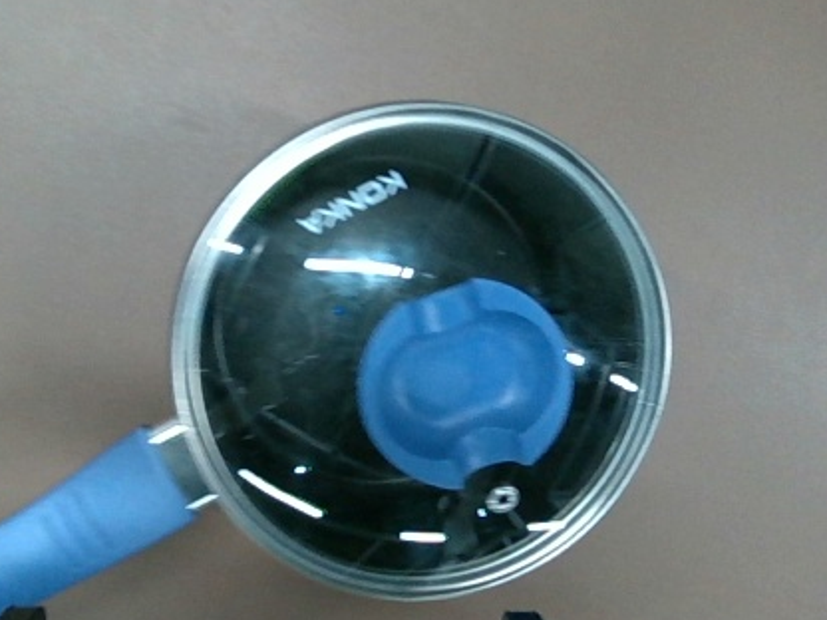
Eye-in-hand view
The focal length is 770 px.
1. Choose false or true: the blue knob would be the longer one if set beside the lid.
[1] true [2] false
[2] false
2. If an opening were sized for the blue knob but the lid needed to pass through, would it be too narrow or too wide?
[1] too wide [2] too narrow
[2] too narrow
